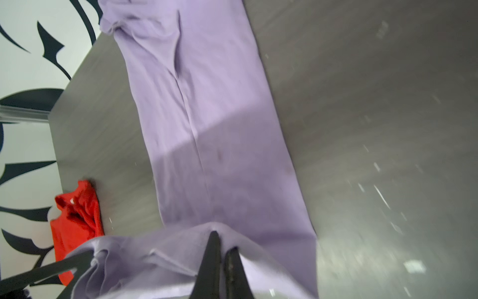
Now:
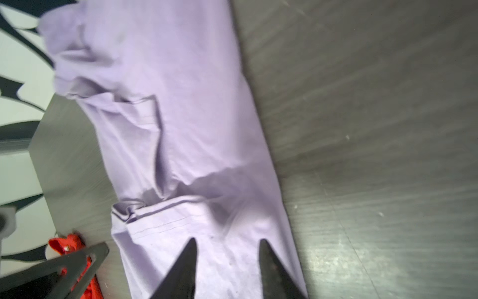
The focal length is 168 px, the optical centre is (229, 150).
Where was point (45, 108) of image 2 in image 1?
[72, 75]
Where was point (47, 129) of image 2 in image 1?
[74, 89]
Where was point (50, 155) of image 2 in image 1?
[72, 113]
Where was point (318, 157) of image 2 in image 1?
[278, 15]
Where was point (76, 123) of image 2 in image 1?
[105, 70]
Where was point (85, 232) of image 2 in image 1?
[96, 173]
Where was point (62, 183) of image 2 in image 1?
[80, 134]
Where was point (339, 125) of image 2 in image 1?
out of view
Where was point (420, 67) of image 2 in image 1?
out of view
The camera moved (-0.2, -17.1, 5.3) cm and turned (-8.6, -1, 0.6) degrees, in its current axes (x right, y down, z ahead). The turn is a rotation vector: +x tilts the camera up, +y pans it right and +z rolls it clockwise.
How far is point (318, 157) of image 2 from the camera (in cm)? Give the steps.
In image 1: (278, 15)
Lens distortion: small, but non-square pixels can throw off triangulation
Estimated depth ~ 11.0 cm
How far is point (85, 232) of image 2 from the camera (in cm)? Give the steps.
In image 1: (96, 173)
Lens distortion: small, but non-square pixels can throw off triangulation
Estimated depth ~ 35.9 cm
